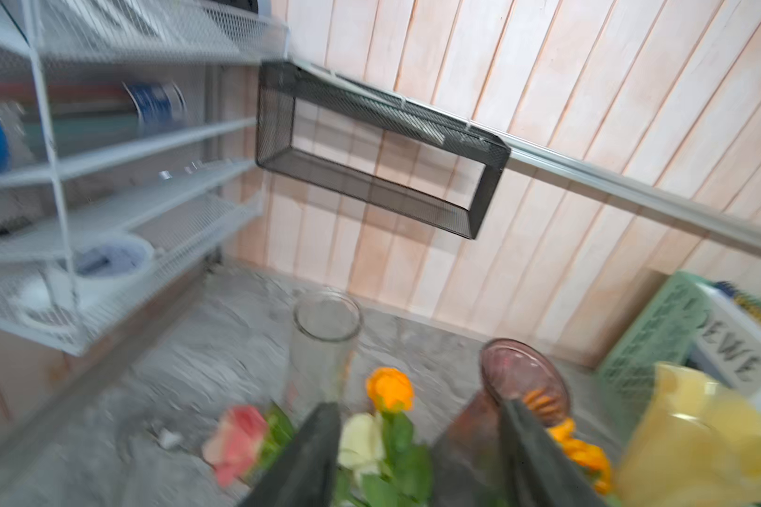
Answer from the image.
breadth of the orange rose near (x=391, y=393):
2.6 inches.
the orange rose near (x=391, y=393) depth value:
17.4 inches.
